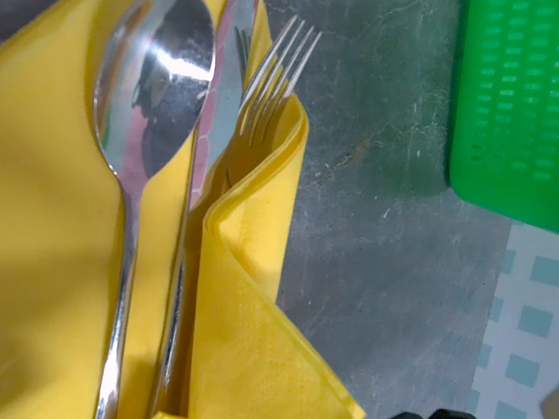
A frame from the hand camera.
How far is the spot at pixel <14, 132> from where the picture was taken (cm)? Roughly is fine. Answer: 8
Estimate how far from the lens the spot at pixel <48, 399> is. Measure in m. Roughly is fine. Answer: 0.10
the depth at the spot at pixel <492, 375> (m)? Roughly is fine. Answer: 0.62
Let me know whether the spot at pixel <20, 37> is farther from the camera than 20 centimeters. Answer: no
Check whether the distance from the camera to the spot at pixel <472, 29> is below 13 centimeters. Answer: no
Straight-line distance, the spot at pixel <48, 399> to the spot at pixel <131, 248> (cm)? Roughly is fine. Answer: 4
